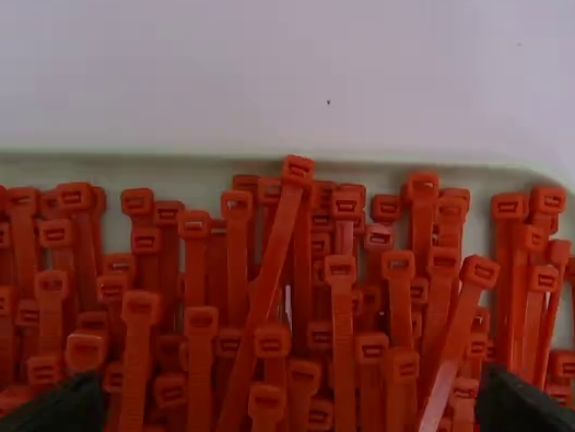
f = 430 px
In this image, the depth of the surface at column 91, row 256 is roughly 127 mm.
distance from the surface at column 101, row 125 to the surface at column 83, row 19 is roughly 39 mm
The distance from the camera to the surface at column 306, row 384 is 115 mm.
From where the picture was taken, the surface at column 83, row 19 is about 151 mm away.
